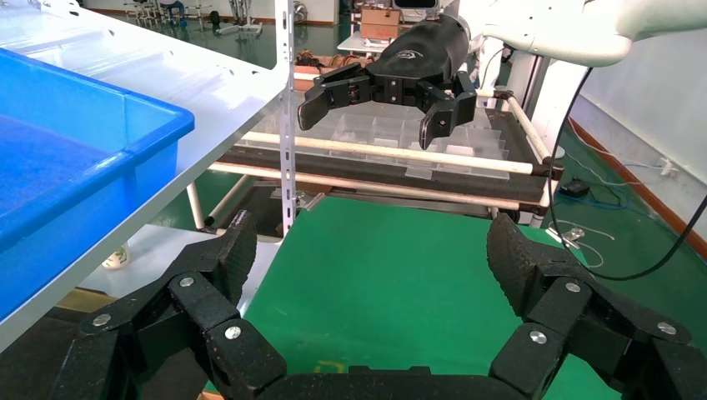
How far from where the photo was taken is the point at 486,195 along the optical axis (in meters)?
0.972

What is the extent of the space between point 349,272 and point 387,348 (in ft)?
0.524

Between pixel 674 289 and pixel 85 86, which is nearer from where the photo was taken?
pixel 85 86

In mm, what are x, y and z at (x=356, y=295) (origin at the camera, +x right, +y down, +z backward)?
(3, 150, -600)

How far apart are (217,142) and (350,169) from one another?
0.603 m

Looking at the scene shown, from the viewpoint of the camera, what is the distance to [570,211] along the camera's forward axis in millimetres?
2383

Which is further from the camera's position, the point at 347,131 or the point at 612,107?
the point at 612,107

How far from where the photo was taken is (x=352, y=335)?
21.04 inches

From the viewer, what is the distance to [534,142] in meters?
1.093

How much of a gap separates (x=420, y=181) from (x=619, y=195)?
233.9cm

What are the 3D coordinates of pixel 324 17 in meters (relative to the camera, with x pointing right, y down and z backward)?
(-0.428, -2.714, -5.226)

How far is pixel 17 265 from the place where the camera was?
21.7 cm

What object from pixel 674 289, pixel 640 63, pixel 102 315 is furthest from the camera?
pixel 640 63

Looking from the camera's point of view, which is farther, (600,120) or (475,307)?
(600,120)

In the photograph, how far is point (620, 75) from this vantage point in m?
2.896

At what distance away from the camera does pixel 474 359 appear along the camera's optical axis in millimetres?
514

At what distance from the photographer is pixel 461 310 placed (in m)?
0.587

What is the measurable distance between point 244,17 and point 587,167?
472.9 cm

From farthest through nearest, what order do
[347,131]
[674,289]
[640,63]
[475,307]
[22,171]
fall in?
[640,63]
[674,289]
[347,131]
[475,307]
[22,171]

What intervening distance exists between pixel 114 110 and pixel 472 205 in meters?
0.926

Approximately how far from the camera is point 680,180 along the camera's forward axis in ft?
7.451

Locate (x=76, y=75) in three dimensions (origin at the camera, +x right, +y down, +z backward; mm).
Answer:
(-276, -128, -356)

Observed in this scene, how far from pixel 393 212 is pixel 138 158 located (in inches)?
22.55
